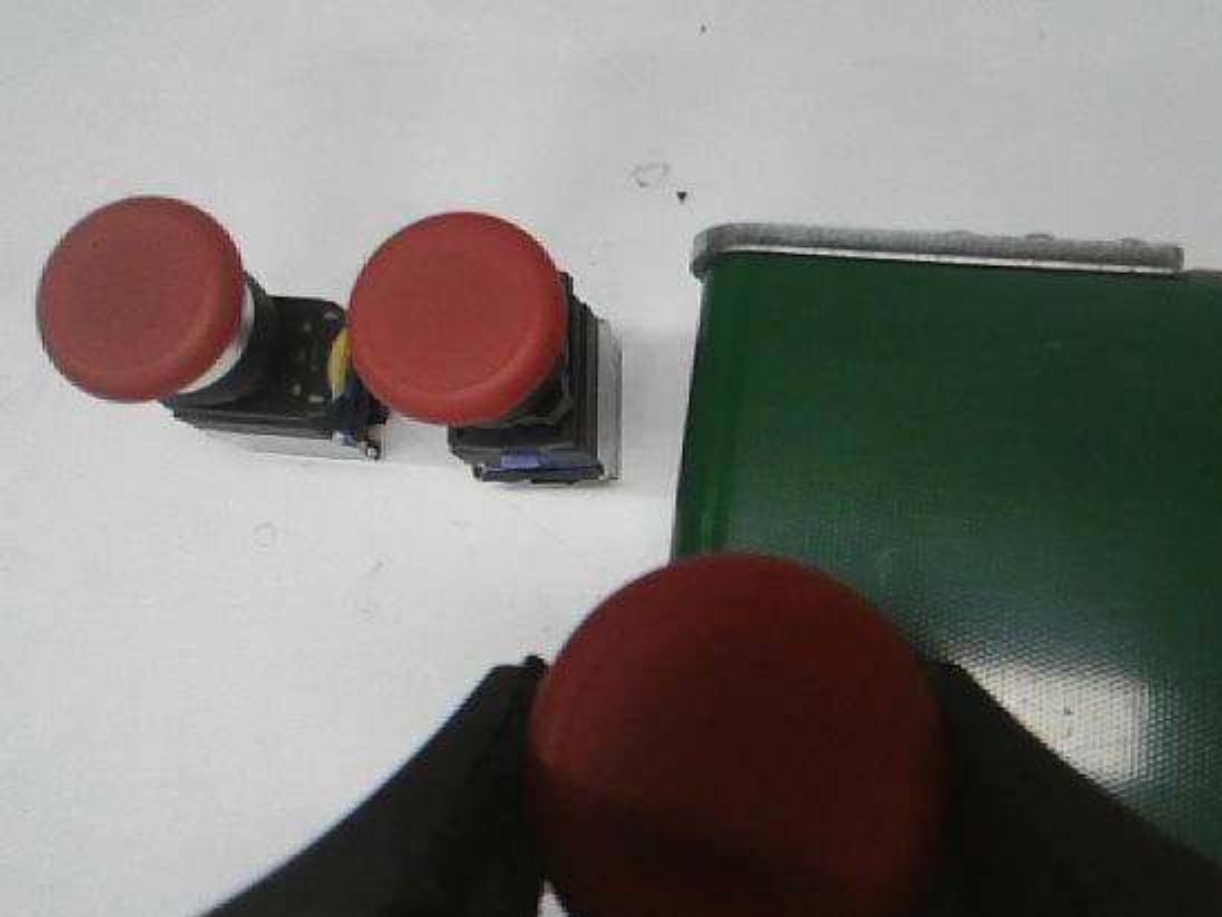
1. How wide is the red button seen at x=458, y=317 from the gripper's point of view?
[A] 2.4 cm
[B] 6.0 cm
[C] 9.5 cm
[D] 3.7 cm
D
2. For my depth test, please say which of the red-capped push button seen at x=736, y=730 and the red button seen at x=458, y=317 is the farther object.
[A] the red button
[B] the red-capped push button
A
